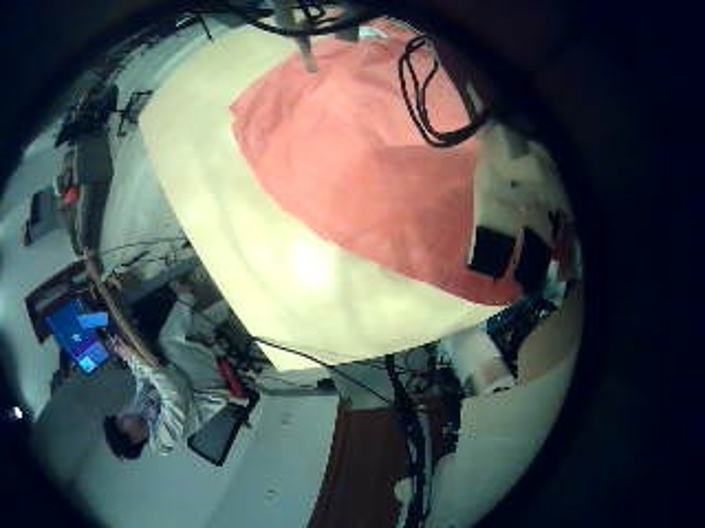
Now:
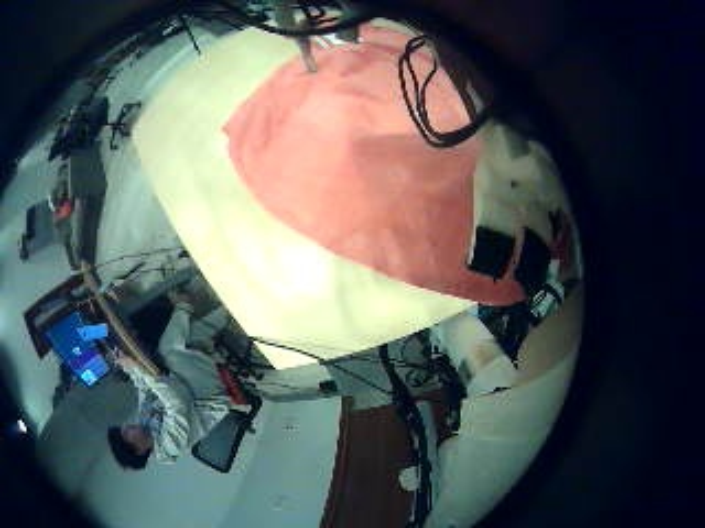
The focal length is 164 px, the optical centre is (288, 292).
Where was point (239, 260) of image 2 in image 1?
[242, 254]
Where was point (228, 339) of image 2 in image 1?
[228, 332]
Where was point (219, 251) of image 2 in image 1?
[222, 244]
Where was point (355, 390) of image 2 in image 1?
[353, 393]
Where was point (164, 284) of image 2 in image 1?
[166, 274]
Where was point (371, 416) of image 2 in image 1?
[368, 417]
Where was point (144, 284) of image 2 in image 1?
[146, 274]
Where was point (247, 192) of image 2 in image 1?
[255, 182]
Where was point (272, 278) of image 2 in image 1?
[276, 274]
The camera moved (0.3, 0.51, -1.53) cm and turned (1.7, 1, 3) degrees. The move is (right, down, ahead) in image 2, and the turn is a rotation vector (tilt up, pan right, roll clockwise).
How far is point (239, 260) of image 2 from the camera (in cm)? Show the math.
Match in image 1: (242, 254)
Lens distortion: small
Corrected for the turn = (242, 254) rotated by (-1.7, -1, -3) degrees = (237, 261)
Parallax in x = 237 - 239 = -2 px, too small to triangulate
Depth ≈ 28.5 cm
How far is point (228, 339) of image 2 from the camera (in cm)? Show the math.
Match in image 1: (228, 332)
Lens distortion: small
Corrected for the turn = (228, 332) rotated by (-1.7, -1, -3) degrees = (227, 341)
Parallax in y = 341 - 339 = 2 px, too small to triangulate
Depth ≈ 162.1 cm
